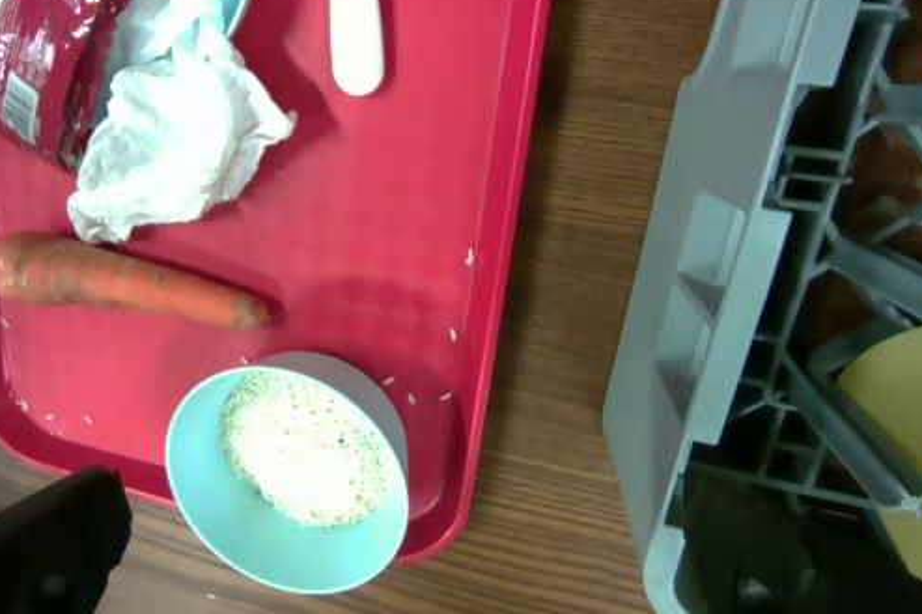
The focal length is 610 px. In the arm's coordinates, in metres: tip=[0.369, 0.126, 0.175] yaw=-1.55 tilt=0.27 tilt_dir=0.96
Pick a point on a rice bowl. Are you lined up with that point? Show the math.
Rice bowl: at (301, 465)
Spot straight below the gripper: (492, 255)
Offset right in the picture: about -0.092 m
Offset up in the picture: about -0.117 m
Picture right, in the arm's axes = (cos(yaw), sin(yaw)) = (cos(-1.55), sin(-1.55)) = (0.021, -1.000)
Picture up, in the arm's axes = (-sin(yaw), cos(yaw)) = (1.000, 0.021)
Move = offset right * picture right + offset up * picture up = -0.092 * (0.021, -1.000) + (-0.117) * (1.000, 0.021) = (-0.119, 0.090) m
Goal = tip + move = (0.369, 0.126) + (-0.119, 0.090) = (0.250, 0.216) m
Length of the move = sqrt((-0.119)^2 + 0.090^2) = 0.149 m
Lined up (within 0.02 m)? 0.149 >= 0.02, so no
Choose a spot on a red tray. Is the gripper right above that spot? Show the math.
Red tray: at (428, 185)
Spot straight below the gripper: (492, 255)
Offset right in the picture: about -0.030 m
Offset up in the picture: about 0.027 m
Picture right, in the arm's axes = (cos(yaw), sin(yaw)) = (cos(-1.55), sin(-1.55)) = (0.021, -1.000)
Picture up, in the arm's axes = (-sin(yaw), cos(yaw)) = (1.000, 0.021)
Move = offset right * picture right + offset up * picture up = -0.030 * (0.021, -1.000) + 0.027 * (1.000, 0.021) = (0.026, 0.031) m
Goal = tip + move = (0.369, 0.126) + (0.026, 0.031) = (0.395, 0.157) m
Length of the move = sqrt(0.026^2 + 0.031^2) = 0.040 m
Lined up (within 0.02 m)? 0.040 >= 0.02, so no
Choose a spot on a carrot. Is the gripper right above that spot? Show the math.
Carrot: at (120, 282)
Spot straight below the gripper: (492, 255)
Offset right in the picture: about -0.177 m
Offset up in the picture: about -0.022 m
Picture right, in the arm's axes = (cos(yaw), sin(yaw)) = (cos(-1.55), sin(-1.55)) = (0.021, -1.000)
Picture up, in the arm's axes = (-sin(yaw), cos(yaw)) = (1.000, 0.021)
Move = offset right * picture right + offset up * picture up = -0.177 * (0.021, -1.000) + (-0.022) * (1.000, 0.021) = (-0.026, 0.177) m
Goal = tip + move = (0.369, 0.126) + (-0.026, 0.177) = (0.343, 0.303) m
Length of the move = sqrt((-0.026)^2 + 0.177^2) = 0.179 m
Lined up (within 0.02 m)? 0.179 >= 0.02, so no
